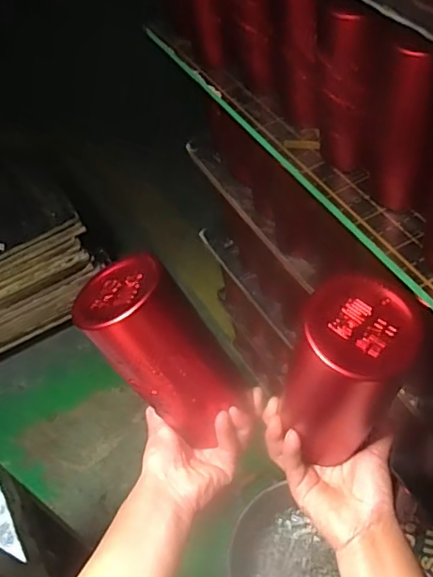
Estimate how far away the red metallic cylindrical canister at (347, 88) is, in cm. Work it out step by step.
Edge pixels: (347, 7), (341, 171)
Real size ≈ 17.0 cm
Size in pixels = sqrt((347 - 341)^2 + (171 - 7)^2) = 164 px
Focal length ≈ 570 px
Depth = focal length * real size / size in pixels = 570 * 17.0 / 164 = 59.1 cm
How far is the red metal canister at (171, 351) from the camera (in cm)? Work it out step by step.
Edge pixels: (81, 288), (215, 444)
Real size ≈ 17.6 cm
Size in pixels = sqrt((215 - 81)^2 + (444 - 288)^2) = 206 px
Depth = focal length * real size / size in pixels = 570 * 17.6 / 206 = 48.7 cm
